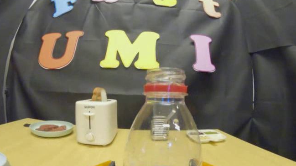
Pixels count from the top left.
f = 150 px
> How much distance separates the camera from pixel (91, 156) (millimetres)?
approx. 349 millimetres
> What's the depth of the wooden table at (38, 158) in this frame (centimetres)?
approx. 26.9 centimetres
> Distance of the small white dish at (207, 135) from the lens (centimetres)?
approx. 52.3 centimetres
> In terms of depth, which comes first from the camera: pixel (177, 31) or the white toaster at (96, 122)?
the white toaster at (96, 122)
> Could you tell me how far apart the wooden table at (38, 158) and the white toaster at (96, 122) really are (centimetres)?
approx. 23.4 centimetres
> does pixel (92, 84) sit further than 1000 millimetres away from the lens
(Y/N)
N
